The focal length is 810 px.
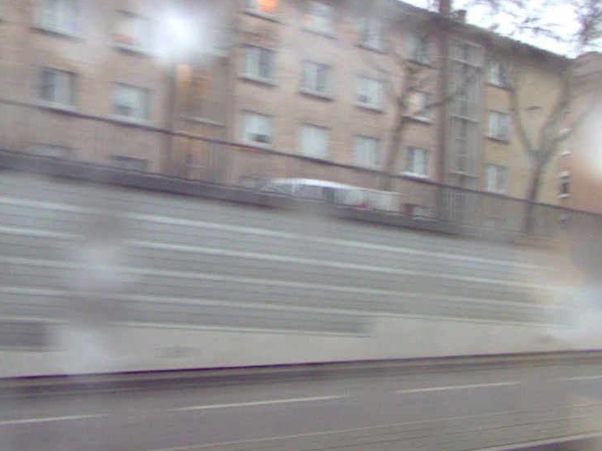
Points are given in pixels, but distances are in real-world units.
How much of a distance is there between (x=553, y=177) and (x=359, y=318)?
33430mm

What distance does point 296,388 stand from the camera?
700 inches

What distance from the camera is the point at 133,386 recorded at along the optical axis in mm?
14964

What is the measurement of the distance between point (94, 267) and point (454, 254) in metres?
10.4

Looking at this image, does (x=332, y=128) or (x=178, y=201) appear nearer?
(x=178, y=201)

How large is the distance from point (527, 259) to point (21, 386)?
1897cm

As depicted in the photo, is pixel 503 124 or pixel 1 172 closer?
pixel 1 172

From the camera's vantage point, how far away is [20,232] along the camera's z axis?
13.7 meters

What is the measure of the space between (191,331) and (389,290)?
229 inches

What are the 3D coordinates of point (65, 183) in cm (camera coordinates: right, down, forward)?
(-430, -77, 1438)

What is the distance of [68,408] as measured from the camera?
552 inches

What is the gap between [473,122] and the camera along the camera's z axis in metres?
45.2

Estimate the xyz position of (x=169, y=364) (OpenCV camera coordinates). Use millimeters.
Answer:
(-2591, 2659, 15783)

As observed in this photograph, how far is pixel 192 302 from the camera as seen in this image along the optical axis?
1615 centimetres

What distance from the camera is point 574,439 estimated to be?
25.8 ft

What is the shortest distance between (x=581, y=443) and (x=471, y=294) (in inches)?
563

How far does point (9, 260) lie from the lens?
44.4 ft

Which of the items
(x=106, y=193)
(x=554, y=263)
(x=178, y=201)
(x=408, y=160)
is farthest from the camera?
(x=408, y=160)

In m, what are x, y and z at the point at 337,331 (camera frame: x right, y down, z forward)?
(0.76, 2.32, 18.81)

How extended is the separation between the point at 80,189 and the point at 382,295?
8.29 metres

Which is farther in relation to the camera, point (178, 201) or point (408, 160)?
point (408, 160)

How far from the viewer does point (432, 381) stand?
20951 mm

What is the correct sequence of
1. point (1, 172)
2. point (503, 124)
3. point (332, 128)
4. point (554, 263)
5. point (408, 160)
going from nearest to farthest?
point (1, 172), point (554, 263), point (332, 128), point (408, 160), point (503, 124)
